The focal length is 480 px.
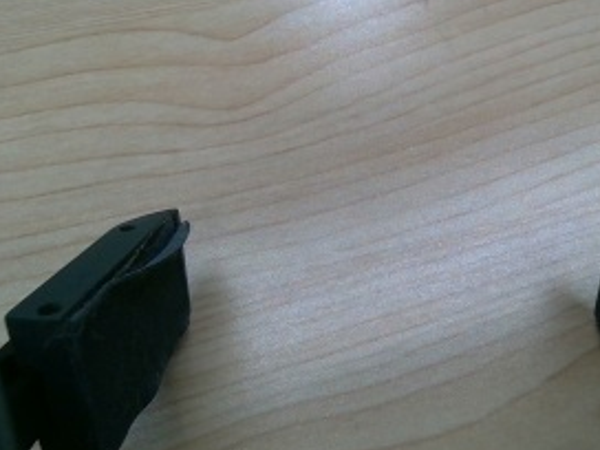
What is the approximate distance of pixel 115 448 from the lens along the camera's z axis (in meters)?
0.070

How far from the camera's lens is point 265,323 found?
0.332 ft

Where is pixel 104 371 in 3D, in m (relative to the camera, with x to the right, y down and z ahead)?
(-0.026, 0.020, 0.067)

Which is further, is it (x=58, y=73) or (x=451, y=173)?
(x=58, y=73)

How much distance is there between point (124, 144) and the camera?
125 millimetres

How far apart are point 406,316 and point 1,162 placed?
4.18 inches

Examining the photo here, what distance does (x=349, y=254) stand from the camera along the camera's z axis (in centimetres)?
10.6

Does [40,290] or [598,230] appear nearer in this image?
[40,290]

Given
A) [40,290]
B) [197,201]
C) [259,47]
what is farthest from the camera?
[259,47]

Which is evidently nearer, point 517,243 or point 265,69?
point 517,243

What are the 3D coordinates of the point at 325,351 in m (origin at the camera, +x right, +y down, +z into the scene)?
(0.005, 0.026, 0.097)

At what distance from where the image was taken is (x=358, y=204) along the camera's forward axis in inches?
4.39

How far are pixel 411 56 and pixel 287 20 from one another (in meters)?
0.038

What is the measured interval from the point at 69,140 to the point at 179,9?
5.1 centimetres

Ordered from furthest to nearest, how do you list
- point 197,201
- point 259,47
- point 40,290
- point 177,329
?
point 259,47 → point 197,201 → point 177,329 → point 40,290

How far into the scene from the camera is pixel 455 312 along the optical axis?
3.87 inches

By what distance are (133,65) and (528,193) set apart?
11.0 cm

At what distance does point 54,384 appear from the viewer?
0.207 feet

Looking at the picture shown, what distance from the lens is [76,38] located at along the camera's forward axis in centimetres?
14.3

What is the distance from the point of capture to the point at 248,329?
10.1 centimetres

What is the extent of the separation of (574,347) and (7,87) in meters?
0.155

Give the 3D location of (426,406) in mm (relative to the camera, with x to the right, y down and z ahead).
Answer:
(25, 35, 91)

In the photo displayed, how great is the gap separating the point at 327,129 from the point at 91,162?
59 millimetres
